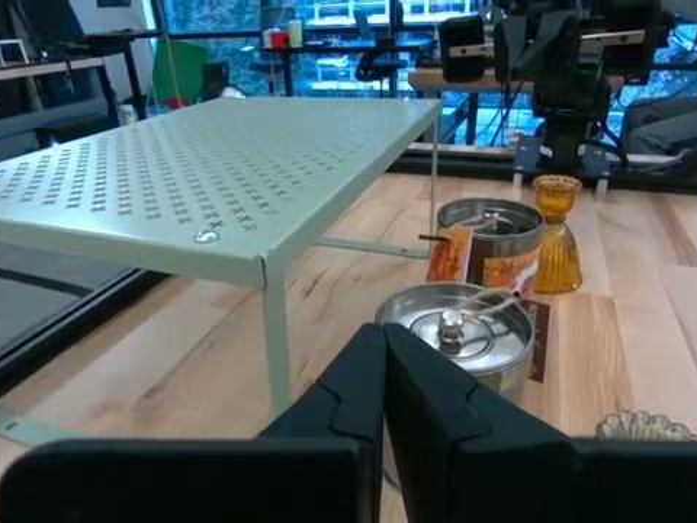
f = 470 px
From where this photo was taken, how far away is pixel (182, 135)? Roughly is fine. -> ~33 cm
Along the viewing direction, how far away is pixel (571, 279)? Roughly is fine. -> ~41 cm
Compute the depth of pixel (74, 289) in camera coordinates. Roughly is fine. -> ~220 cm
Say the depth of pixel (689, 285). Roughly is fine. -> ~42 cm
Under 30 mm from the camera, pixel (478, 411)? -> no
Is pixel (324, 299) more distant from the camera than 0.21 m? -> yes
